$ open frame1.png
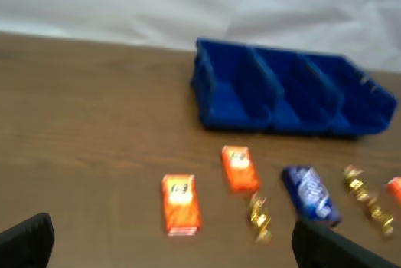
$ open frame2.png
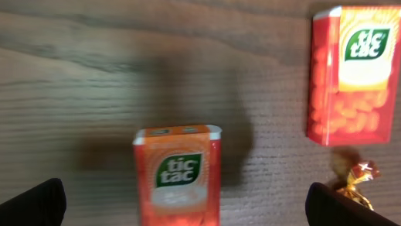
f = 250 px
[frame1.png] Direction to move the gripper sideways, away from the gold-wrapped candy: left.
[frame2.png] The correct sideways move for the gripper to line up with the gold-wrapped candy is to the right.
